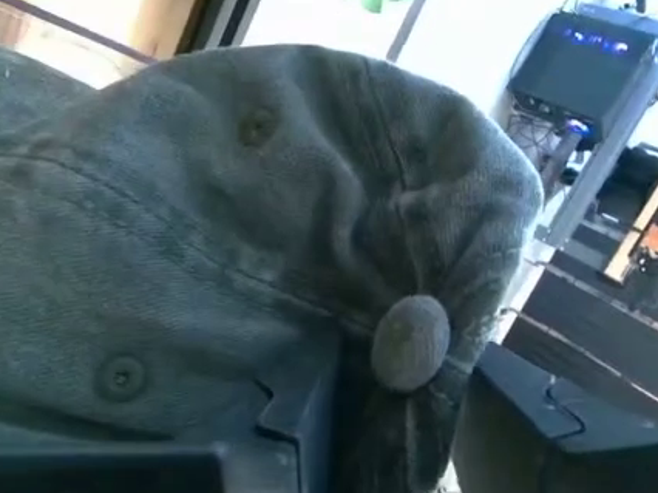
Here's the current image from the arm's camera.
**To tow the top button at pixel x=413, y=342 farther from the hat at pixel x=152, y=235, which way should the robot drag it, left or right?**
right

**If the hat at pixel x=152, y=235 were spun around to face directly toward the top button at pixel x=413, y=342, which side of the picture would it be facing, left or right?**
right

